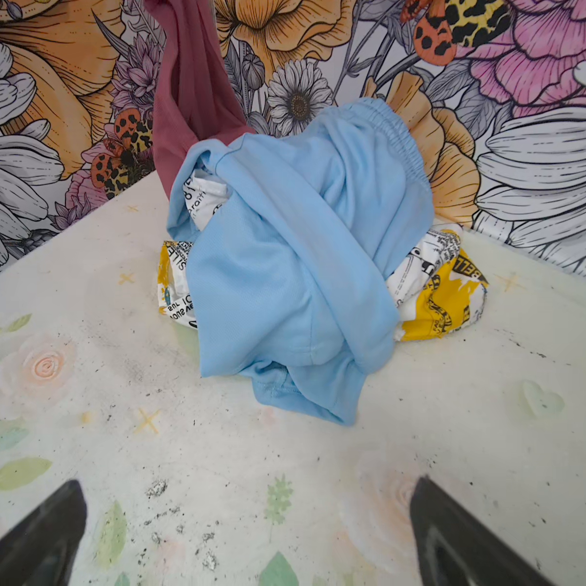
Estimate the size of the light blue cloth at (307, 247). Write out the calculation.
Actual size ≈ 25.7 cm
Endpoints: (283, 139), (348, 424)
Size in the image = √((348 − 283)² + (424 − 139)²) = 292 px
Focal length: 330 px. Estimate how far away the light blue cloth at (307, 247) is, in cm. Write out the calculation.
Distance = focal length × actual size / size in the image = 330 × 25.7 / 292 = 29.0 cm
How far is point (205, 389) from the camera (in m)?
0.334
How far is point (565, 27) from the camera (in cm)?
29.8
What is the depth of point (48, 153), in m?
0.482
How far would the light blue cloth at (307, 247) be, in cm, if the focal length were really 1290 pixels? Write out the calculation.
Distance = focal length × actual size / size in the image = 1290 × 25.7 / 292 = 113.5 cm
